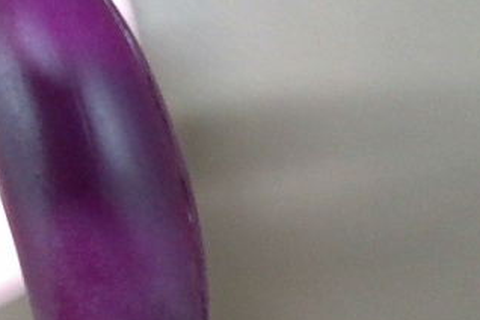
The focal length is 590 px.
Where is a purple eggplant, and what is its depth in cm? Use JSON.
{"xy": [74, 121], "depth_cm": 10.0}
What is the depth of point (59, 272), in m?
0.11
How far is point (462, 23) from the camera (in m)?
0.25
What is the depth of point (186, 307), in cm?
11.6
